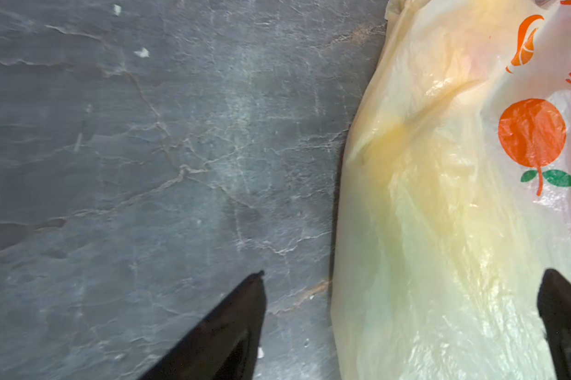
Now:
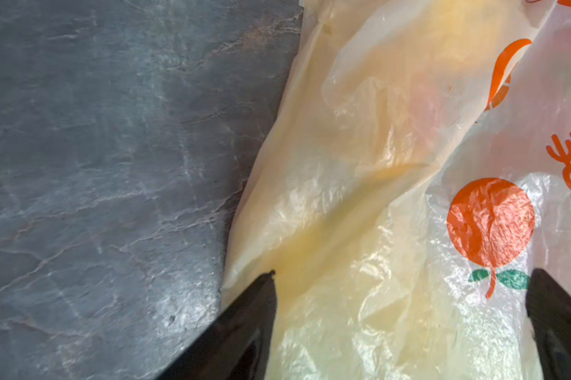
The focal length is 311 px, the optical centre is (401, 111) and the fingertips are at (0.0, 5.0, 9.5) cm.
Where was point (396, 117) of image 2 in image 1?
[457, 48]
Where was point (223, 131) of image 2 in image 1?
[338, 88]
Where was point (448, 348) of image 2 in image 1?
[510, 222]
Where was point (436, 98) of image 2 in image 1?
[482, 41]
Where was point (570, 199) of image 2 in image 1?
out of view
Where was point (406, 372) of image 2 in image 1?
[479, 210]
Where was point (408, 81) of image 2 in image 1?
[462, 32]
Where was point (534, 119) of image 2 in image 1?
[555, 66]
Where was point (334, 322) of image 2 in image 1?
[426, 167]
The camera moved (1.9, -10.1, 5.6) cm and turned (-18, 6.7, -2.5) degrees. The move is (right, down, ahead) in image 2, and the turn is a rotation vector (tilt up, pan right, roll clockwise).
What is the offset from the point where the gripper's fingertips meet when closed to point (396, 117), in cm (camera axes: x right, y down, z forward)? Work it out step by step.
Match in image 1: (457, 48)
Lens distortion: small
With the camera's turn undone = (457, 48) rotated by (18, -6.7, 2.5) degrees = (430, -61)
Parallax in y = -61 - 117 = -178 px
Pixels from centre = -61 - 111 = -172 px
Depth = (focal length * move down - pixels from centre * move ahead) / parallax = (311 * (-10.1) - (-172) * 5.6) / (-178) = (-3141.1 - (-963.2)) / (-178) = -2177.9 / (-178) = 12.2 cm
Right of the camera = (x - centre x) * depth / focal length = (396 - 401) * 12.2 / 311 = -0.2 cm
Down from the camera = (y - centre y) * depth / focal length = (117 - 111) * 12.2 / 311 = 0.2 cm
Offset = (right, down, depth) - fingertips = (-0.2, 0.2, 12.2) - (0.0, 5.0, 9.5) = (-0.2, -4.8, 2.7) cm
Would the fingertips close on that exact spot? no
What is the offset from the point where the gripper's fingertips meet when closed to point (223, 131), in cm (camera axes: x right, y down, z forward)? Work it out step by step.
Match in image 1: (338, 88)
Lens distortion: small
With the camera's turn undone = (338, 88) rotated by (18, -6.7, 2.5) degrees = (295, -23)
Parallax in y = -23 - 131 = -154 px
Pixels from centre = -23 - 111 = -134 px
Depth = (focal length * move down - pixels from centre * move ahead) / parallax = (311 * (-10.1) - (-134) * 5.6) / (-154) = (-3141.1 - (-750.4)) / (-154) = -2390.7 / (-154) = 15.5 cm
Right of the camera = (x - centre x) * depth / focal length = (223 - 401) * 15.5 / 311 = -8.9 cm
Down from the camera = (y - centre y) * depth / focal length = (131 - 111) * 15.5 / 311 = 1.0 cm
Offset = (right, down, depth) - fingertips = (-8.9, 1.0, 15.5) - (0.0, 5.0, 9.5) = (-8.9, -4.0, 6.0) cm
Would the fingertips close on that exact spot? no
